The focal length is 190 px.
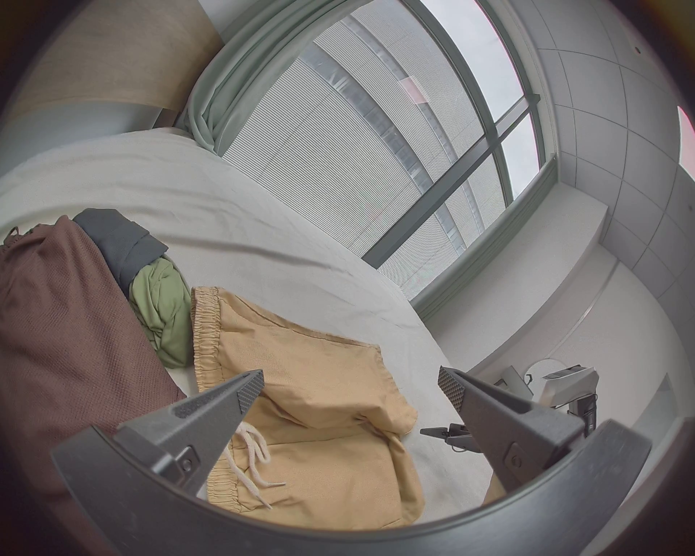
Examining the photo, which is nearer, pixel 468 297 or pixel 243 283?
pixel 243 283

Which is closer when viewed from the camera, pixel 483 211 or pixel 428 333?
pixel 428 333

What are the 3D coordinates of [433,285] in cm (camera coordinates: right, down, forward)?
(88.6, 6.6, 182.1)

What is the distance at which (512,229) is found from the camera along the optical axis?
65.25 inches

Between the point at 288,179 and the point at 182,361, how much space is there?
43.75 inches

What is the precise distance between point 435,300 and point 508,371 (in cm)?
128.2

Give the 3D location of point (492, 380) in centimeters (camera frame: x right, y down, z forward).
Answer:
(182.5, 127.3, 179.3)

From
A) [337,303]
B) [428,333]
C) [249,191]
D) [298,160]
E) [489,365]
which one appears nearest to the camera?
[337,303]

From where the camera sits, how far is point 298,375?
0.695 ft

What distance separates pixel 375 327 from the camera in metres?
0.649

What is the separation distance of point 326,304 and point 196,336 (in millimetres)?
371

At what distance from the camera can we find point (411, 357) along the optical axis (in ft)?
2.239

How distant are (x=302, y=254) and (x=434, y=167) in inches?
51.51

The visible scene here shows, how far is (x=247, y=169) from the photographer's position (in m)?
0.896

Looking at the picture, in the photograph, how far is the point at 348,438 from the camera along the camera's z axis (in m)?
0.235

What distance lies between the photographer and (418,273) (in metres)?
1.771

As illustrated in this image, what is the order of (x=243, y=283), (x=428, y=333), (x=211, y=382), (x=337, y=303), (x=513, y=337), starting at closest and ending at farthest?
(x=211, y=382), (x=243, y=283), (x=337, y=303), (x=428, y=333), (x=513, y=337)

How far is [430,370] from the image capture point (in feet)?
2.363

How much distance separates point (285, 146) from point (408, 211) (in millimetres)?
1034

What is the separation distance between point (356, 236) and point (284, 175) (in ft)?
2.277

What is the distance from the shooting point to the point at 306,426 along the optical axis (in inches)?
7.91

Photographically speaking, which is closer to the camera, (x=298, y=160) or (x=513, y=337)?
(x=298, y=160)

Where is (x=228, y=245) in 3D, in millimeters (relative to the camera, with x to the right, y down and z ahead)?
(-264, -73, 372)
